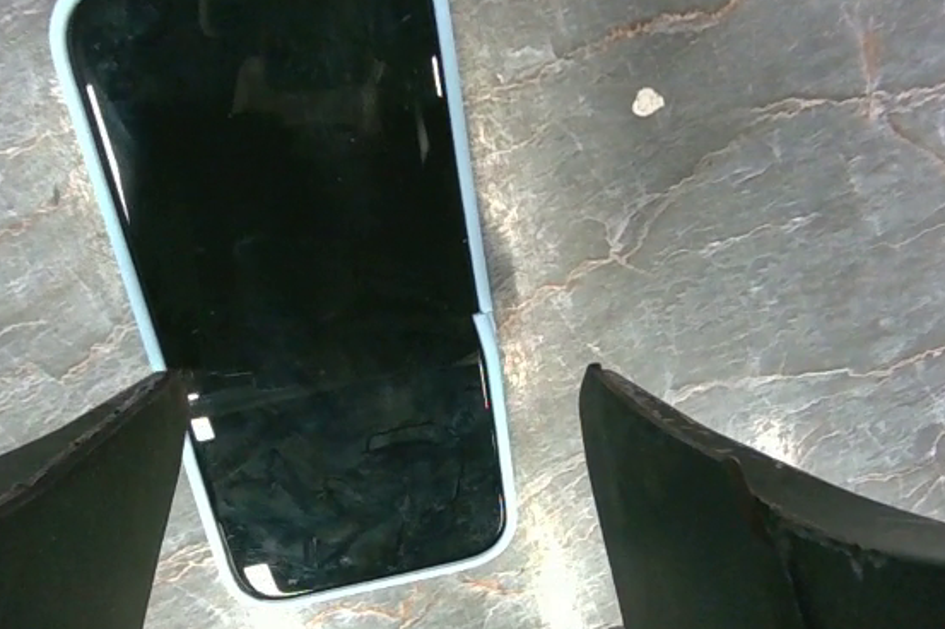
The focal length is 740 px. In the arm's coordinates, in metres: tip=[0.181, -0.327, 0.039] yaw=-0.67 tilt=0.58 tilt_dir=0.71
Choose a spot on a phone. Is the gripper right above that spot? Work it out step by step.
Phone: at (257, 52)
Going straight down, the gripper lands at: (372, 348)
Gap right in the picture ≈ -0.023 m
Gap up in the picture ≈ 0.065 m
Picture right, in the arm's axes = (cos(yaw), sin(yaw)) = (cos(-0.67), sin(-0.67)) = (0.784, -0.621)
Picture up, in the arm's axes = (-sin(yaw), cos(yaw)) = (0.621, 0.784)
Move = gap right × picture right + gap up × picture up = -0.023 × (0.784, -0.621) + 0.065 × (0.621, 0.784) = (0.022, 0.065) m
Goal = tip + move = (0.181, -0.327) + (0.022, 0.065) = (0.203, -0.262) m
Length of the move = √(0.022² + 0.065²) = 0.069 m
Lined up (within 0.02 m)? 0.069 ≥ 0.02, so no
